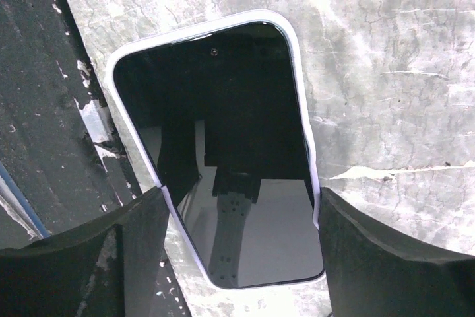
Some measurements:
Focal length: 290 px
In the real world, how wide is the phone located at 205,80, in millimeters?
About 82 millimeters.
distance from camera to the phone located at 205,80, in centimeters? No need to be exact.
Approximately 12 centimeters.
